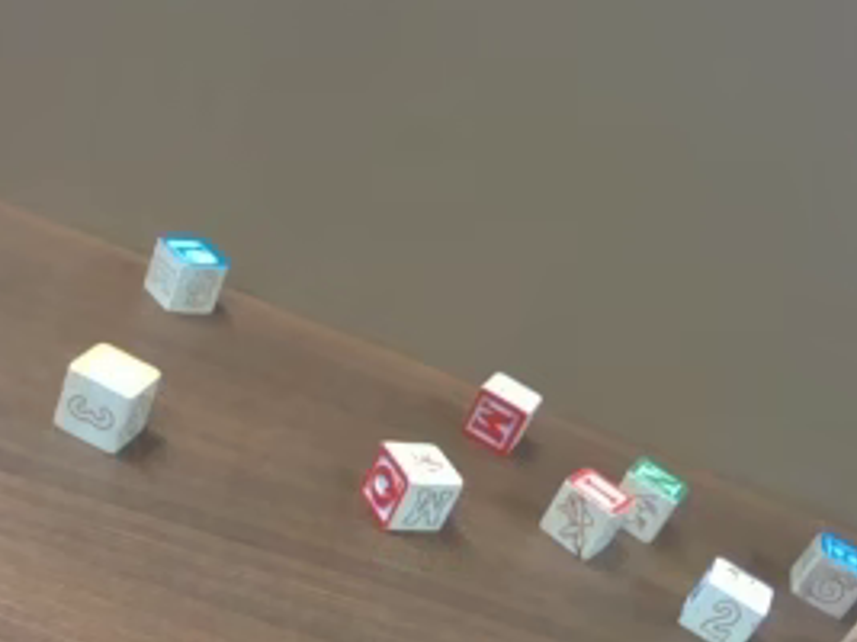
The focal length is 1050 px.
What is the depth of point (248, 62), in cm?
56.5
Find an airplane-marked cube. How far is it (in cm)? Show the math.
Position in the image: (110, 380)
Endpoints: (84, 441), (127, 354)
Span in pixels = √((127 - 84)² + (441 - 354)²) = 97 px
True span ≈ 4.0 cm
Distance from the camera = focal length × true span / span in pixels = 1050 × 4.0 / 97 = 43.3 cm
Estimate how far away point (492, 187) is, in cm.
59.4
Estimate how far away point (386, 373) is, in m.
0.606
